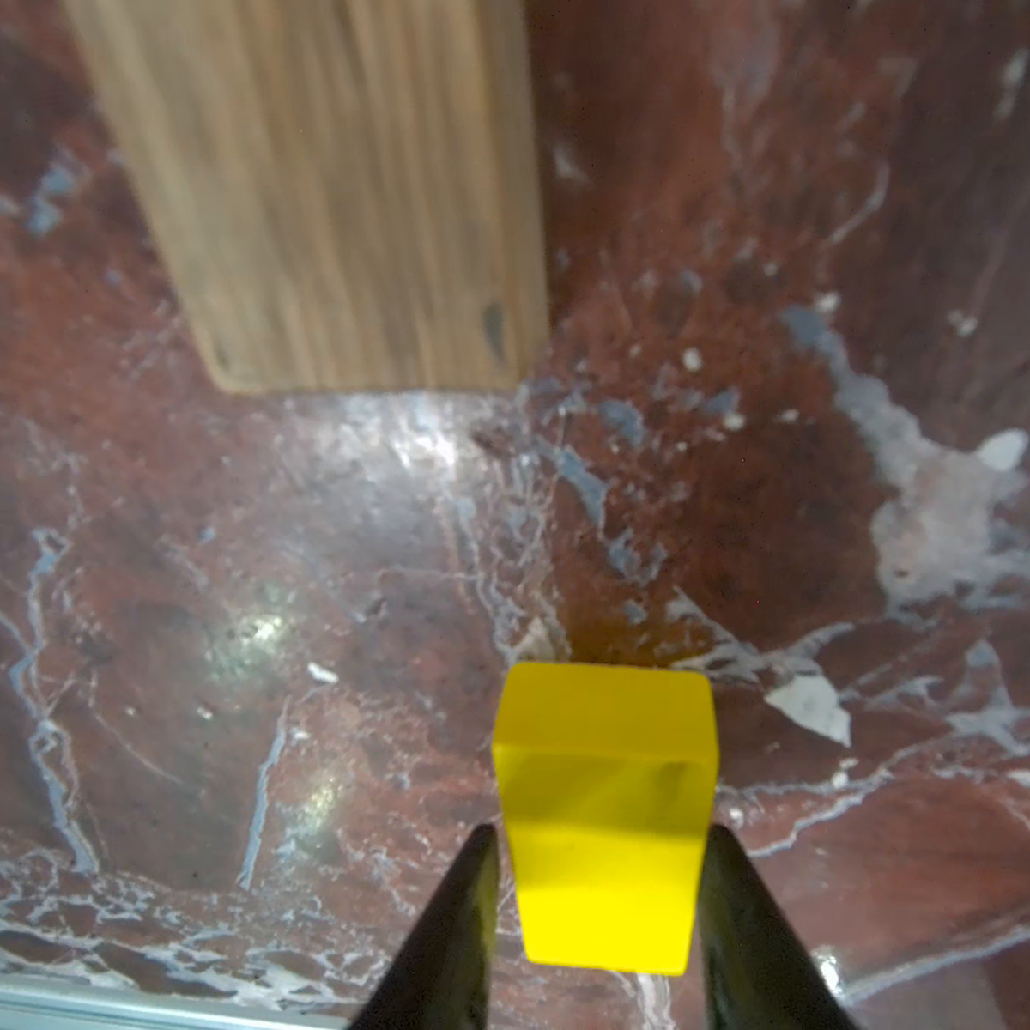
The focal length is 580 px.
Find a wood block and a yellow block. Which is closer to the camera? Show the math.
Wood block: at (326, 130), depth: about 4.2 cm
Yellow block: at (607, 738), depth: about 7.8 cm
Compare the depths: 4.2 < 7.8
Closer: wood block
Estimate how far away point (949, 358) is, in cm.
6.1
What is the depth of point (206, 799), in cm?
11.8
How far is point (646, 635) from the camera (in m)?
0.084
